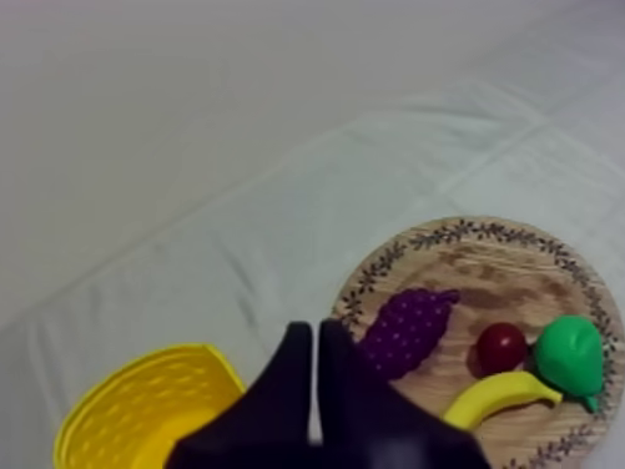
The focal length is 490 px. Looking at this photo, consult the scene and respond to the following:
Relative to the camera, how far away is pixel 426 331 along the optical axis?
1.490 feet

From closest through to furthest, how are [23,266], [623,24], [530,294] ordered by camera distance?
[530,294], [23,266], [623,24]

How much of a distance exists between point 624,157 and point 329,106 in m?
0.464

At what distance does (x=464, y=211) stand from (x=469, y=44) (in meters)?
0.379

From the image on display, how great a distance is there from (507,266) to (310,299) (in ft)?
0.769

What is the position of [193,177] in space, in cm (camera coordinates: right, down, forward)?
(-16.4, -7.9, 65.5)

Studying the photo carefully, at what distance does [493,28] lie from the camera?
2.641 feet

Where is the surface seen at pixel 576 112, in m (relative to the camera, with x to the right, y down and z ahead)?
(0.436, -0.200, 0.691)

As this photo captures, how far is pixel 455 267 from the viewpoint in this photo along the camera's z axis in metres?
0.544

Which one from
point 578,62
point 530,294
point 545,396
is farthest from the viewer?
point 578,62

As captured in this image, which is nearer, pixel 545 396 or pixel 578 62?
pixel 545 396

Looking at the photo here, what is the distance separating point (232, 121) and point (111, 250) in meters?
0.248

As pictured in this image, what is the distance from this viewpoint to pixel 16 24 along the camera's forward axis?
1.363 feet

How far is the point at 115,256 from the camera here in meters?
0.647

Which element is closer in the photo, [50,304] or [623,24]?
[50,304]

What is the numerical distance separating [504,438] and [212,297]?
37.1cm

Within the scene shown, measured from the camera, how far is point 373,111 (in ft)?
2.486

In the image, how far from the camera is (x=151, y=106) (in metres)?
0.562

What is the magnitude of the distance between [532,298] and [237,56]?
1.522ft

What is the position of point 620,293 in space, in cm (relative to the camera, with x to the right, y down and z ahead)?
(36.3, 6.9, 48.1)

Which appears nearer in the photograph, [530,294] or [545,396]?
[545,396]

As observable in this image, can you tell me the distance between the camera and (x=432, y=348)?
1.547 ft

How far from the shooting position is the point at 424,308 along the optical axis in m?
0.461
